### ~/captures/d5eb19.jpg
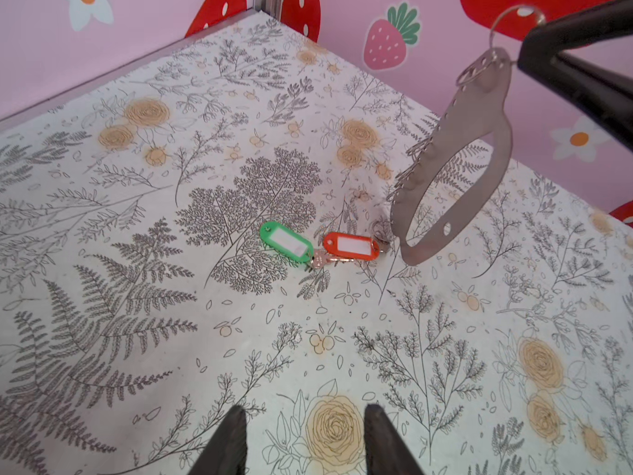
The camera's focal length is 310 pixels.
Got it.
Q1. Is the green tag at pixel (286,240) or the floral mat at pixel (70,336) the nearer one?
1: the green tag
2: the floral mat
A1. 2

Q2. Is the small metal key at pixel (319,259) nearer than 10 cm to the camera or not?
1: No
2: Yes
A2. 1

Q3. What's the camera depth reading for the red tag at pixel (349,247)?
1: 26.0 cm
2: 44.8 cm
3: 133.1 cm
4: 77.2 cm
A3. 1

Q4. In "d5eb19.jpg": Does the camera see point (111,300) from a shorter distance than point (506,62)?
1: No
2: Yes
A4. 1

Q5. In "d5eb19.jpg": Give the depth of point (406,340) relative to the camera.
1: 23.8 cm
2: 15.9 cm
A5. 1

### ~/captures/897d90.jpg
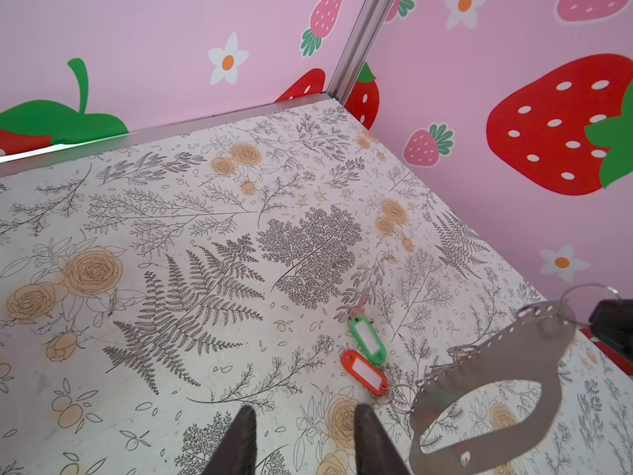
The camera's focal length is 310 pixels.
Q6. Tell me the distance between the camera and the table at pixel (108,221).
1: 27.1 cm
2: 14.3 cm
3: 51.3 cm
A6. 1

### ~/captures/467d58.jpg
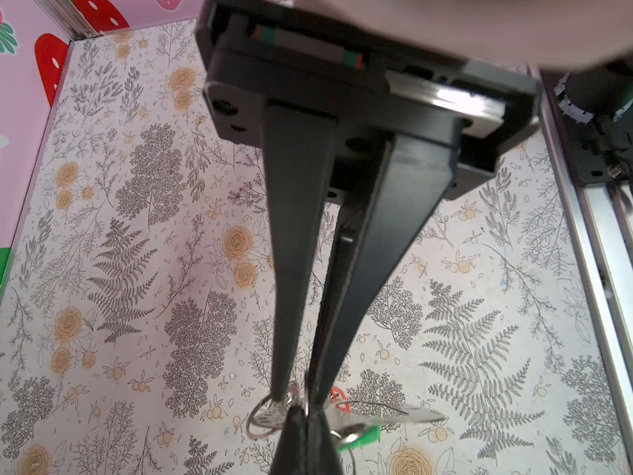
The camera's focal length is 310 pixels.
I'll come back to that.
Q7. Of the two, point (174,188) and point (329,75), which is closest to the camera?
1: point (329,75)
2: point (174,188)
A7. 1

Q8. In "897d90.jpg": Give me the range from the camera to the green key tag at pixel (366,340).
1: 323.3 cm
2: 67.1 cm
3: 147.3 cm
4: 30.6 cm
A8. 4

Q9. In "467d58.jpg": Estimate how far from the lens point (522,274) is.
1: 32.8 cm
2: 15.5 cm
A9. 1

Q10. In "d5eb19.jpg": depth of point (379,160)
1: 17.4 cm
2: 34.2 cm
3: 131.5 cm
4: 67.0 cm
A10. 2

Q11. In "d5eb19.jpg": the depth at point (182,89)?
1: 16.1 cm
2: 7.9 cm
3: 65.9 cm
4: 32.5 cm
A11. 4

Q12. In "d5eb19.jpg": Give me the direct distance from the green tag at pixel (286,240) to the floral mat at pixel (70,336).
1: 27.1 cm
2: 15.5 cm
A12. 2

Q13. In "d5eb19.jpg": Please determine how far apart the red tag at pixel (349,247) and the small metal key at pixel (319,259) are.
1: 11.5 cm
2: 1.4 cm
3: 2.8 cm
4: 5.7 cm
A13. 3

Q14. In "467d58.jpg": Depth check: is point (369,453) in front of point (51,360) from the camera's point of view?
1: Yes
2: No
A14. 1

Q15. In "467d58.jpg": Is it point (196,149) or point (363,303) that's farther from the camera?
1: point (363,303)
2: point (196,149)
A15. 2

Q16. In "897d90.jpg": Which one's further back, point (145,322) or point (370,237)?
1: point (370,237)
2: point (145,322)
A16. 1

